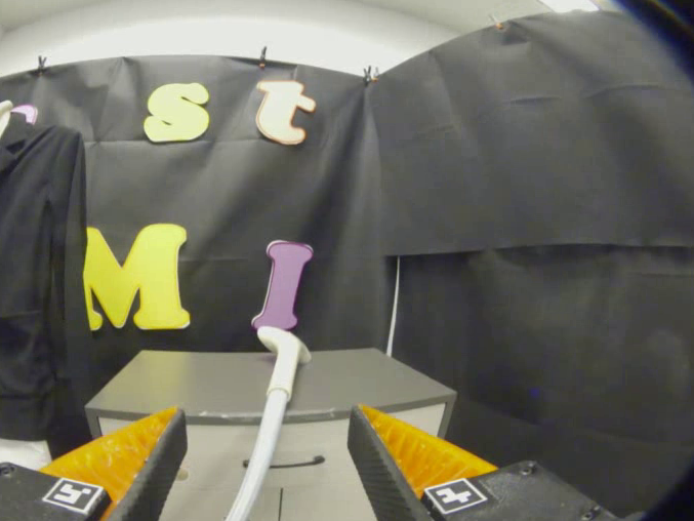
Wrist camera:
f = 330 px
Q1. Where in the image can you see a grey cabinet?
A1. x=367, y=384

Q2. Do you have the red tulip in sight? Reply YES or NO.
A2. NO

Q3. Tell me if the black jacket is farther away than the spot at x=370, y=74. Reply YES or NO.
A3. NO

